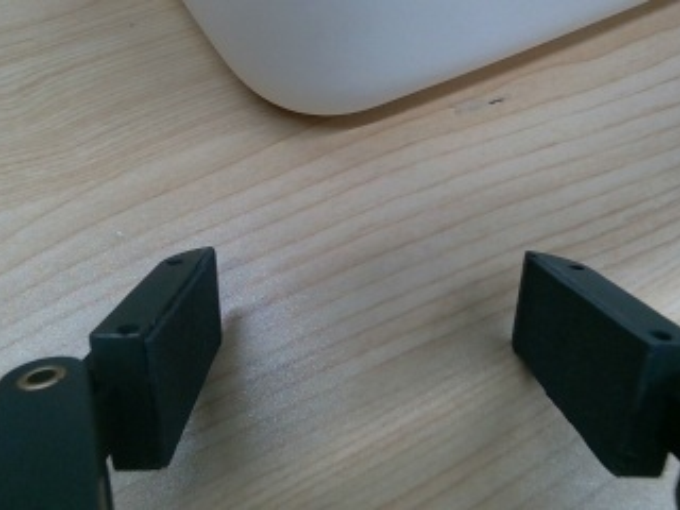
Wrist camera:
* **the spot at pixel (642, 154) distance from lens:** 5.5 inches
* **viewer distance to the spot at pixel (30, 279):** 4.4 inches
* **the spot at pixel (472, 364) distance from viewpoint:** 4.2 inches
